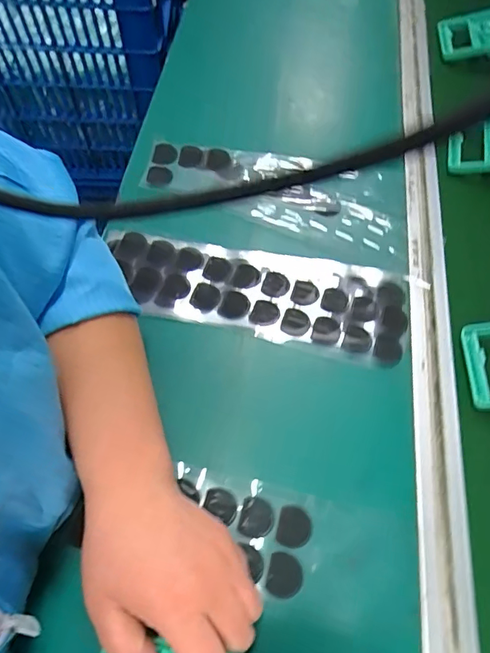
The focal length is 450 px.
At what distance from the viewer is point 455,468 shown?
0.35m

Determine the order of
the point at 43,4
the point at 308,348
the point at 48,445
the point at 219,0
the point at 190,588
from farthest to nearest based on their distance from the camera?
the point at 219,0
the point at 43,4
the point at 308,348
the point at 48,445
the point at 190,588

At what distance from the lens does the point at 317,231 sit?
1.591 ft

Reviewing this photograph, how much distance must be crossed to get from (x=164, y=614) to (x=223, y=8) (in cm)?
122.8

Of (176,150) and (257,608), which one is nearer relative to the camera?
(257,608)

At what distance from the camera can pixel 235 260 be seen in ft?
1.50

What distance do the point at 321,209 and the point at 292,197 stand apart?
0.114 ft

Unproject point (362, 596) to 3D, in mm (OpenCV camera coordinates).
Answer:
(82, 187, 287)

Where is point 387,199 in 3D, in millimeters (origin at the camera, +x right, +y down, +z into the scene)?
(155, -133, 505)

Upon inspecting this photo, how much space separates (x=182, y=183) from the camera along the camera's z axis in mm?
524

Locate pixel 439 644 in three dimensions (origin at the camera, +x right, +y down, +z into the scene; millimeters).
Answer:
(131, 212, 270)

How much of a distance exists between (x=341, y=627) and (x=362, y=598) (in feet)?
0.08

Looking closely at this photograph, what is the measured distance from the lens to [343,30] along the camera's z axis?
3.122 feet

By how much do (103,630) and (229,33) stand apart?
126.5 cm

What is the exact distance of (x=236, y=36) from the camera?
1175 mm

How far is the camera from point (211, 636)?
0.23 m

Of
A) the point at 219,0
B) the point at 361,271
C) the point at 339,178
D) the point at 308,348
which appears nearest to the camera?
the point at 308,348

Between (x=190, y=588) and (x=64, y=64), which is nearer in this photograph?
(x=190, y=588)

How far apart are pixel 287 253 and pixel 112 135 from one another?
687mm

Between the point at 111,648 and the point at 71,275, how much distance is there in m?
0.24

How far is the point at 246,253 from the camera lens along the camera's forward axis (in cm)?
45.9

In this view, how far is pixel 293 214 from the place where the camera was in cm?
49.5

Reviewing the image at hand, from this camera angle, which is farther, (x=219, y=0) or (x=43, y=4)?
(x=219, y=0)
